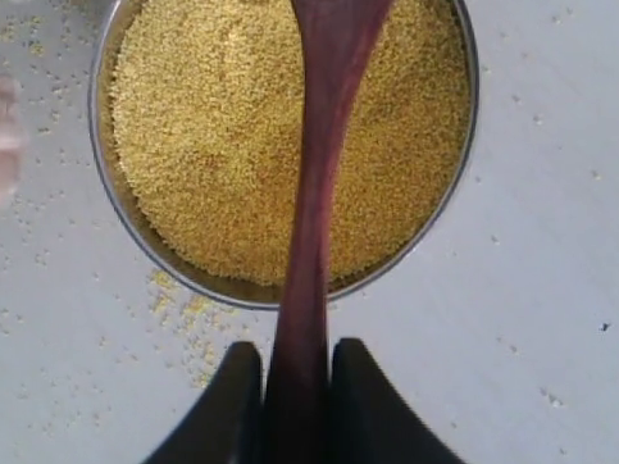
Point (204,354) lies at roughly 299 mm from the camera.
From the lens, point (581,404) is about 244 mm away.
From the lens, point (423,123) is about 210 mm away.
In the real scene, point (226,167) and point (403,369) are separated by 112 mm, point to point.
